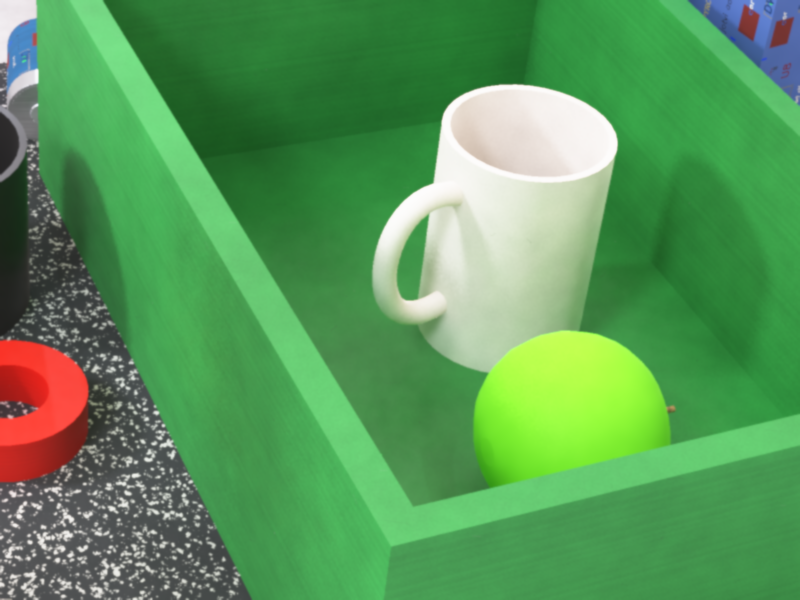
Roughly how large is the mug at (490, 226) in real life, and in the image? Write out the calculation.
True size ≈ 12.0 cm
Edge pixels: (462, 364), (519, 85)
Apparent size = √((519 − 462)² + (364 − 85)²) = 285 px
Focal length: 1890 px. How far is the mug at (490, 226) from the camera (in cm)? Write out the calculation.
Depth = focal length × true size / apparent size = 1890 × 12.0 / 285 = 79.6 cm
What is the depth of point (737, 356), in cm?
82.0
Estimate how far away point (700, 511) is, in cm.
60.1
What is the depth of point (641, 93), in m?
0.855
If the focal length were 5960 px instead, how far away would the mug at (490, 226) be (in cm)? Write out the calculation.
Depth = focal length × true size / apparent size = 5960 × 12.0 / 285 = 250.9 cm
